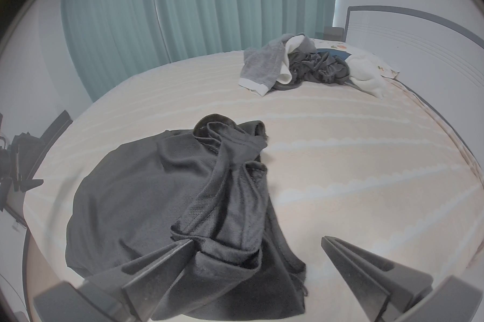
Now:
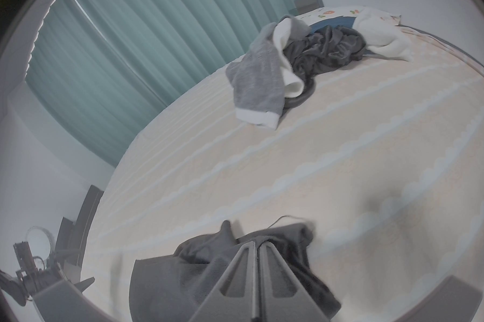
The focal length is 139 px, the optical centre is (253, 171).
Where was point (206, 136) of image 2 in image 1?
[209, 87]
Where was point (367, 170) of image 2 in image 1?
[308, 125]
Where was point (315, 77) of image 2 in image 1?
[303, 81]
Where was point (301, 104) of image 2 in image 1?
[285, 90]
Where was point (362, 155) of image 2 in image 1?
[308, 119]
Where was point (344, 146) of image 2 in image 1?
[300, 113]
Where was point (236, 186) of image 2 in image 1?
[224, 114]
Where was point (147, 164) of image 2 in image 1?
[143, 95]
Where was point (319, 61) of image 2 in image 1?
[310, 72]
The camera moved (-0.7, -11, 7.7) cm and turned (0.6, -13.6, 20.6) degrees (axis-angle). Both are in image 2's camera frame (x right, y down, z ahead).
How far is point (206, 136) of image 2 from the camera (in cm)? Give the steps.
In image 1: (209, 87)
Lens distortion: too large to triangulate
Depth: about 30.1 cm
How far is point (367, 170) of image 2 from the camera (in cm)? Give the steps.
In image 1: (308, 125)
Lens distortion: too large to triangulate
Depth: about 11.7 cm
